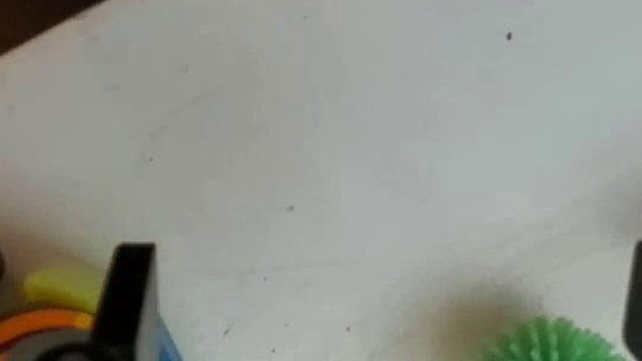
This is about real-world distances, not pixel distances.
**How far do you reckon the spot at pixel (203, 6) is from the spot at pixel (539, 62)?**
0.088 meters

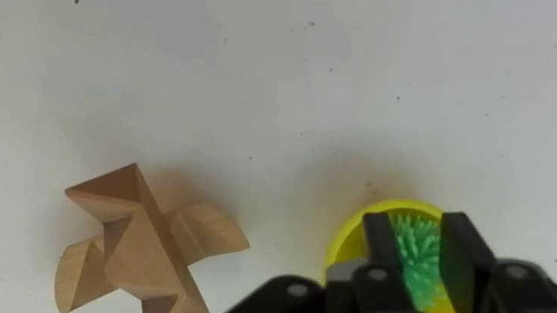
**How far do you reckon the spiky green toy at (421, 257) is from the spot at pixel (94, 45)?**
0.154 meters

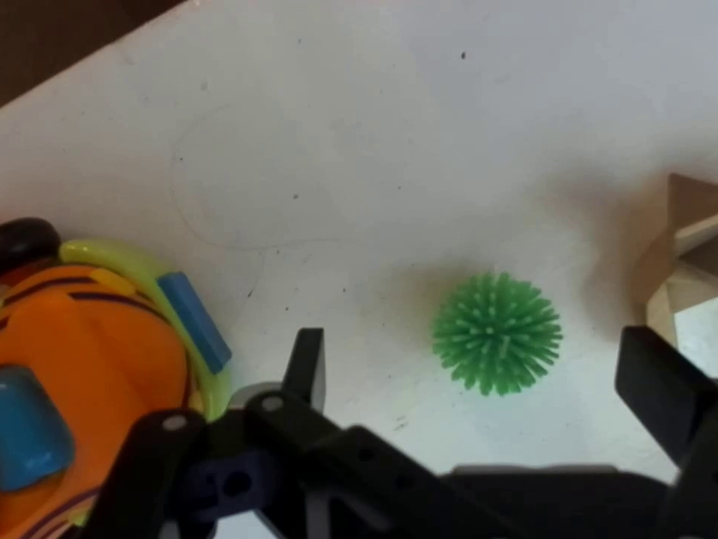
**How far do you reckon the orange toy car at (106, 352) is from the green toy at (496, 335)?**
0.106 meters

